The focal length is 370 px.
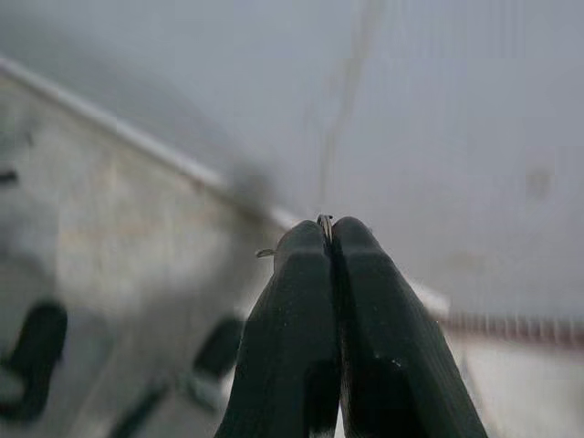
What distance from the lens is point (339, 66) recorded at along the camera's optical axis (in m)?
0.252

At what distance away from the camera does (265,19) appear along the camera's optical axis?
247 millimetres

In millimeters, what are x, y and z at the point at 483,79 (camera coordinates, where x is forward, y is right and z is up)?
(204, 108, 75)

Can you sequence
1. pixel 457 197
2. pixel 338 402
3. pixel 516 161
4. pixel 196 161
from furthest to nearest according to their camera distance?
1. pixel 196 161
2. pixel 457 197
3. pixel 516 161
4. pixel 338 402

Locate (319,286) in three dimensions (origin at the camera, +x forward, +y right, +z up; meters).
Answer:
(0.067, 0.005, -0.013)

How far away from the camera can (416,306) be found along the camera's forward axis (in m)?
0.066

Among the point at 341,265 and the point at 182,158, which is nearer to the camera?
the point at 341,265

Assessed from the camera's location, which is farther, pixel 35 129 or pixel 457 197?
pixel 35 129

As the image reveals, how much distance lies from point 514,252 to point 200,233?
52.2 centimetres

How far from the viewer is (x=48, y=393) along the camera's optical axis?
2.040 feet

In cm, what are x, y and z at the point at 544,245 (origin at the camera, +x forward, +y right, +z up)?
(32.1, 22.3, -2.7)

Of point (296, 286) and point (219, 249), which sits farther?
point (219, 249)

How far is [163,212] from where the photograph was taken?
2.332ft

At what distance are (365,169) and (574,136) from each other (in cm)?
17.4

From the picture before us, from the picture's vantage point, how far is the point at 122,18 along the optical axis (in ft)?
1.094

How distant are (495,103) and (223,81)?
23.2 centimetres

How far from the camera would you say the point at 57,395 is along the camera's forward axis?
0.621m

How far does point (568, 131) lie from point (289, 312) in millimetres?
223

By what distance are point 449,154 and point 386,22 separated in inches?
4.57

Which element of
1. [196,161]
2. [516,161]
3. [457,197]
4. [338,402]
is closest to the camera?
[338,402]

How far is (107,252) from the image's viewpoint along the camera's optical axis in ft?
2.263

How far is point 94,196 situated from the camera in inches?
28.17

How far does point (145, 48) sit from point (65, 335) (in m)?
0.536
